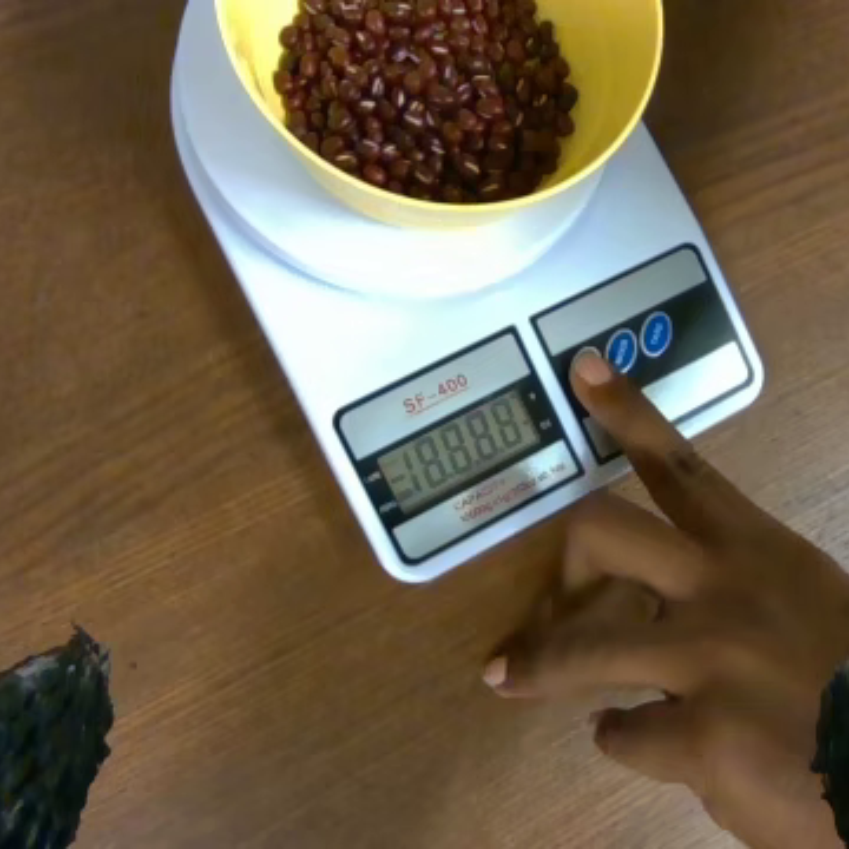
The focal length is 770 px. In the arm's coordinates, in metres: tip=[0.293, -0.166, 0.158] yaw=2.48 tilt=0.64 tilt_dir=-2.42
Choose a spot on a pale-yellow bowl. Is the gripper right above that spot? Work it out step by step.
Pale-yellow bowl: at (604, 50)
Where the gripper would land: (404, 608)
Offset right in the picture ≈ 0.053 m
Offset up in the picture ≈ 0.170 m
Picture right, in the arm's axes = (cos(yaw), sin(yaw)) = (cos(2.48), sin(2.48)) = (-0.789, 0.614)
Picture up, in the arm's axes = (-sin(yaw), cos(yaw)) = (-0.614, -0.789)
Move = offset right * picture right + offset up * picture up = 0.053 * (-0.789, 0.614) + 0.170 * (-0.614, -0.789) = (-0.146, -0.102) m
New position = tip + move = (0.293, -0.166) + (-0.146, -0.102) = (0.147, -0.268) m
Distance to move = sqrt((-0.146)^2 + (-0.102)^2) = 0.178 m
Lined up (within 0.02 m)? 0.178 >= 0.02, so no
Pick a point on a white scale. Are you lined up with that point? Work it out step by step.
White scale: at (432, 326)
Where the gripper would land: (404, 608)
Offset right in the picture ≈ 0.005 m
Offset up in the picture ≈ 0.091 m
Picture right, in the arm's axes = (cos(yaw), sin(yaw)) = (cos(2.48), sin(2.48)) = (-0.789, 0.614)
Picture up, in the arm's axes = (-sin(yaw), cos(yaw)) = (-0.614, -0.789)
Move = offset right * picture right + offset up * picture up = 0.005 * (-0.789, 0.614) + 0.091 * (-0.614, -0.789) = (-0.060, -0.069) m
New position = tip + move = (0.293, -0.166) + (-0.060, -0.069) = (0.233, -0.235) m
Distance to move = sqrt((-0.060)^2 + (-0.069)^2) = 0.091 m
Lined up (within 0.02 m)? 0.091 >= 0.02, so no
